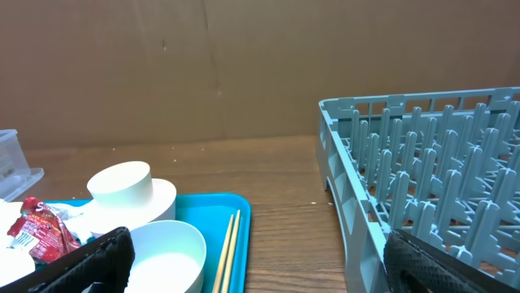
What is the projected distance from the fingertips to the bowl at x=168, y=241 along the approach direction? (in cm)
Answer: About 16.4 cm along the axis.
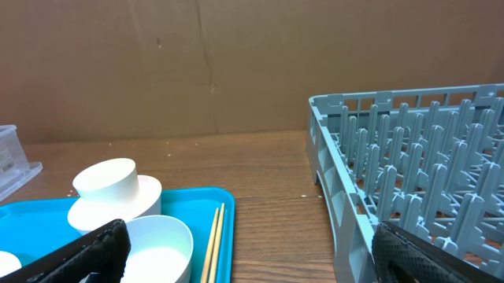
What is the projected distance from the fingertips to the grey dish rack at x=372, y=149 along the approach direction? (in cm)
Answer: About 22.2 cm along the axis.
